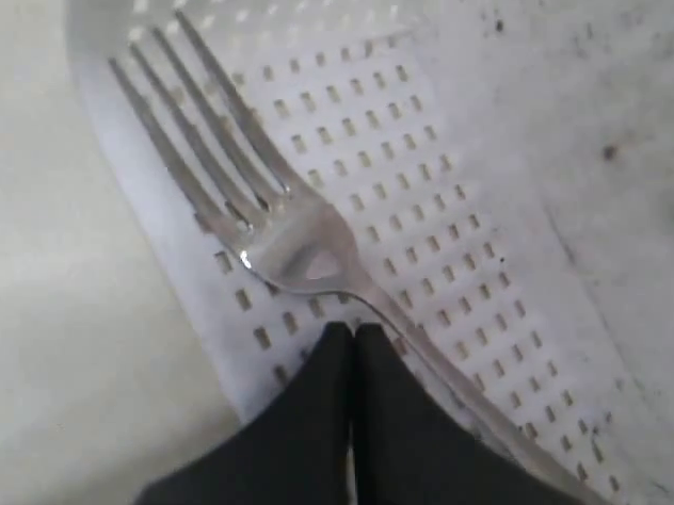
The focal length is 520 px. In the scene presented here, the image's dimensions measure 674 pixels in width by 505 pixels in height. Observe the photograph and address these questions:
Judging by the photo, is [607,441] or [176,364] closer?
[176,364]

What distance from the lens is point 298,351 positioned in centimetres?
13.0

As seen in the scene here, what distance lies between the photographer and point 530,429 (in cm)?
15.0

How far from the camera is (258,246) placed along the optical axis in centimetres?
12.6

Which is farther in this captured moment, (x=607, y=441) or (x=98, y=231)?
(x=607, y=441)

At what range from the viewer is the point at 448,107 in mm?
159

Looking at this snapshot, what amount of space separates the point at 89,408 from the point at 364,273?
0.069 m

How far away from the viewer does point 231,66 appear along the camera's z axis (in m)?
0.133

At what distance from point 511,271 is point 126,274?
10.7 cm

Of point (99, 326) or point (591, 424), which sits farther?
point (591, 424)

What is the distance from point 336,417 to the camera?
0.081 meters

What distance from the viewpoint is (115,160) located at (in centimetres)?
12.0

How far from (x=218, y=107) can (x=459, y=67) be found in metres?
0.075

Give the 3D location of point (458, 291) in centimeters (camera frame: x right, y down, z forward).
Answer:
(3.4, 1.1, 14.9)

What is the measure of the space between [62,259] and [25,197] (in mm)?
15

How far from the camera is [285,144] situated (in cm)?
13.6

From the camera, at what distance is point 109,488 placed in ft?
0.372

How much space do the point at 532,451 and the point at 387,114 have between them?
10.1 cm

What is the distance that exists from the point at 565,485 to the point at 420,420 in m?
0.096

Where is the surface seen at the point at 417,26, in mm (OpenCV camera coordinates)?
(24, -69, 157)

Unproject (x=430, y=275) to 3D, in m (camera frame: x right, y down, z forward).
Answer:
(0.026, 0.006, 0.146)
